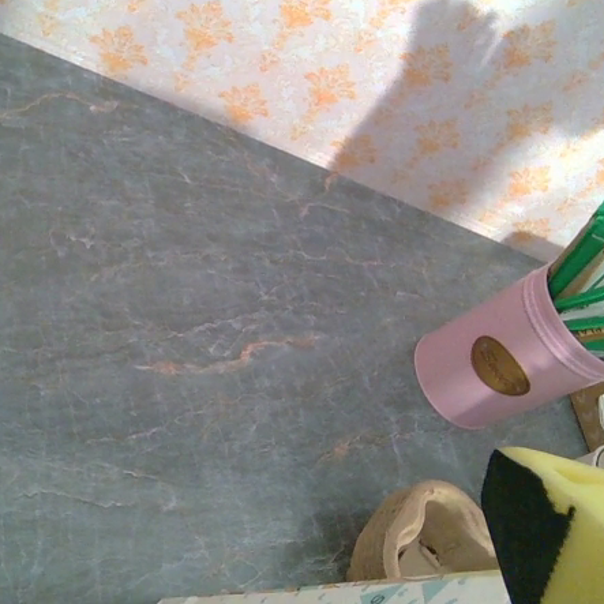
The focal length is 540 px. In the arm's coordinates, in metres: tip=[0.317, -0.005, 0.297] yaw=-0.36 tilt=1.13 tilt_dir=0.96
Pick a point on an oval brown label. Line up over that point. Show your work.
Oval brown label: at (494, 364)
Spot straight below the gripper: (9, 599)
Offset right in the picture ≈ 0.348 m
Offset up in the picture ≈ 0.181 m
Picture right, in the arm's axes = (cos(yaw), sin(yaw)) = (cos(-0.36), sin(-0.36)) = (0.936, -0.352)
Picture up, in the arm's axes = (-sin(yaw), cos(yaw)) = (0.352, 0.936)
Move = offset right × picture right + offset up × picture up = 0.348 × (0.936, -0.352) + 0.181 × (0.352, 0.936) = (0.389, 0.047) m
New position = tip + move = (0.317, -0.005) + (0.389, 0.047) = (0.706, 0.042) m
Length of the move = √(0.389² + 0.047²) = 0.392 m
Lined up already (within 0.02 m)? 0.392 ≥ 0.02, so no
